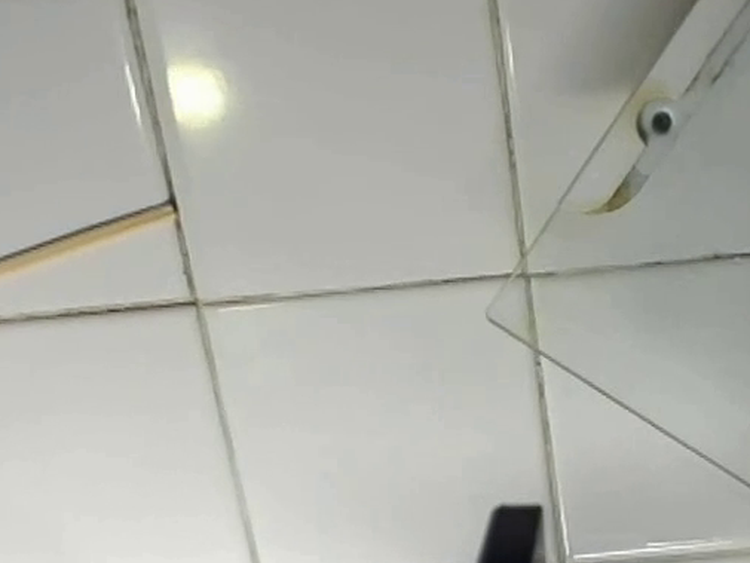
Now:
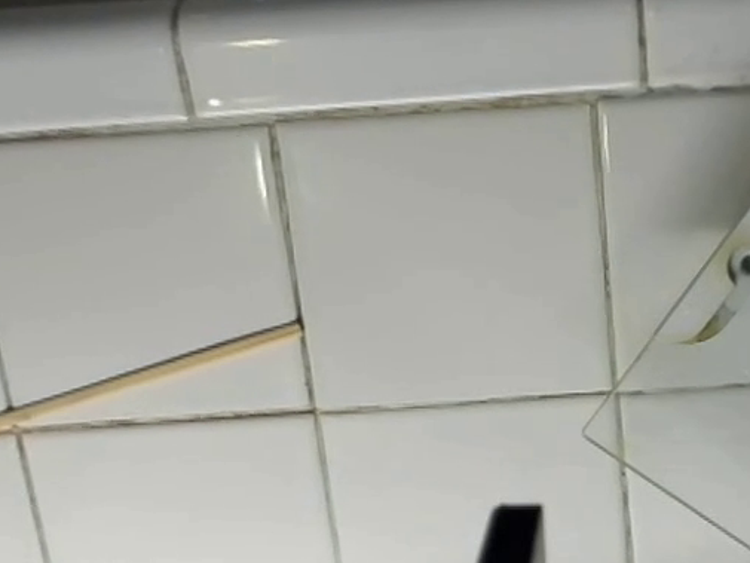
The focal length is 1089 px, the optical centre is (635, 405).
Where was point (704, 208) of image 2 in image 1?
[615, 64]
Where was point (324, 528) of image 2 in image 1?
[216, 430]
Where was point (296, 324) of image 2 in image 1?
[168, 206]
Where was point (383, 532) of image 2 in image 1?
[281, 433]
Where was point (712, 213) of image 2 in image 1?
[623, 68]
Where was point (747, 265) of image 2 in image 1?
[659, 123]
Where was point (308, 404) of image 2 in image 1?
[188, 295]
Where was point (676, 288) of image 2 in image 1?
[582, 152]
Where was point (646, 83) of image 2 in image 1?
out of view
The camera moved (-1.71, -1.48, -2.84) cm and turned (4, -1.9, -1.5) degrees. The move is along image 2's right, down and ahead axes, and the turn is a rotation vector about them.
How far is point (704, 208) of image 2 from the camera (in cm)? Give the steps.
In image 1: (615, 64)
Lens distortion: small
With the camera's turn undone = (615, 64) rotated by (-4, 1.9, 1.5) degrees = (659, 146)
Shift in y = 146 - 208 = -62 px
Pixels from centre = 146 - 405 = -259 px
Depth = (focal length * move down - pixels from centre * move ahead) / shift = (1089 * (-1.48) - (-259) * (-2.84)) / (-62) = (-1611.72 - 735.56) / (-62) = -2347.28 / (-62) = 37.9 cm
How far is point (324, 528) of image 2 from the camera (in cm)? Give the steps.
In image 1: (216, 430)
Lens distortion: small
With the camera's turn undone = (216, 430) rotated by (-4, 1.9, 1.5) degrees = (254, 495)
Shift in x = 254 - 324 = -70 px
Pixels from centre = 254 - 635 = -381 px
Depth = (focal length * move right - pixels from centre * move ahead) / shift = (1089 * (-1.71) - (-381) * (-2.84)) / (-70) = (-1862.19 - 1082.04) / (-70) = -2944.23 / (-70) = 42.1 cm
